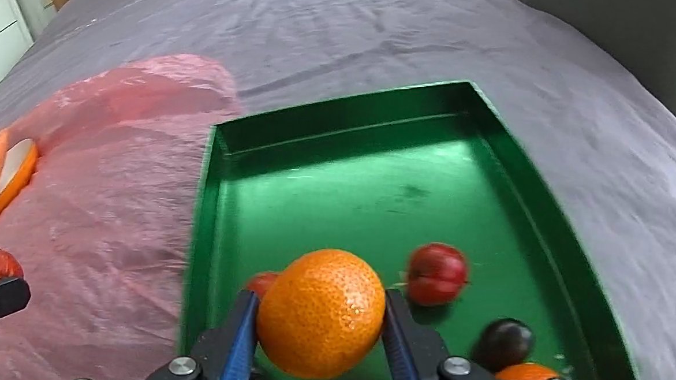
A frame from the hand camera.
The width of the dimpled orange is 43 millimetres.
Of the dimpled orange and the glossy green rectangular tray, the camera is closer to the dimpled orange.
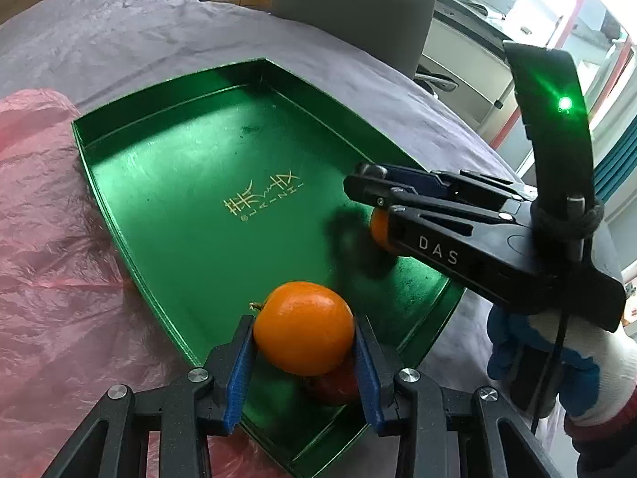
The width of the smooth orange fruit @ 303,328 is 37 millimetres.
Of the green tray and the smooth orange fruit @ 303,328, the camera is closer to the smooth orange fruit.
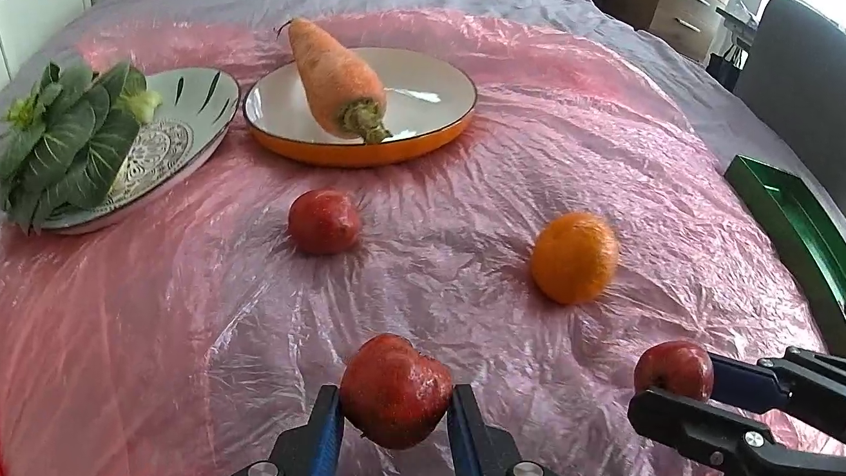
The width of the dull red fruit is 32 millimetres.
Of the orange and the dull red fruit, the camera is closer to the dull red fruit.
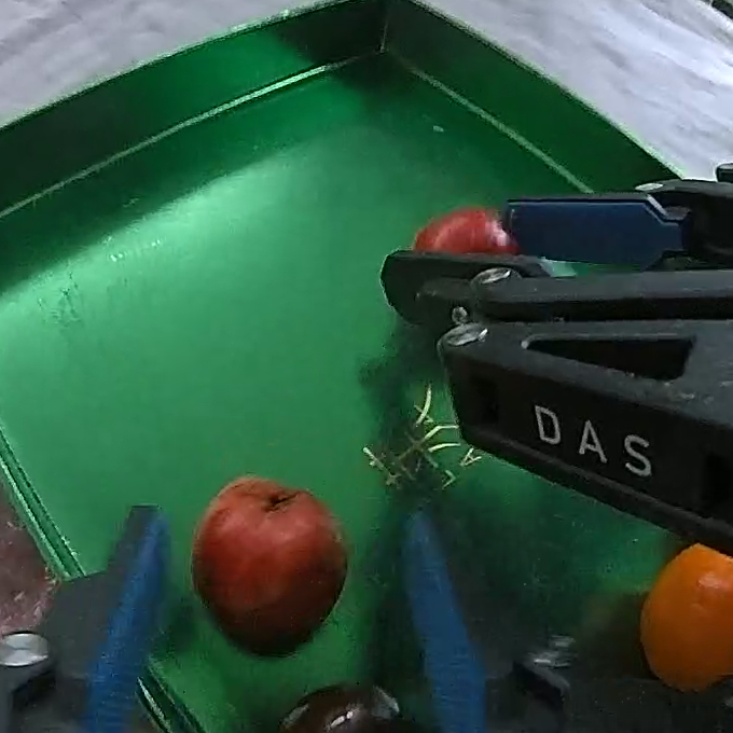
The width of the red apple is 32 millimetres.
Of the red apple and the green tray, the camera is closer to the red apple.
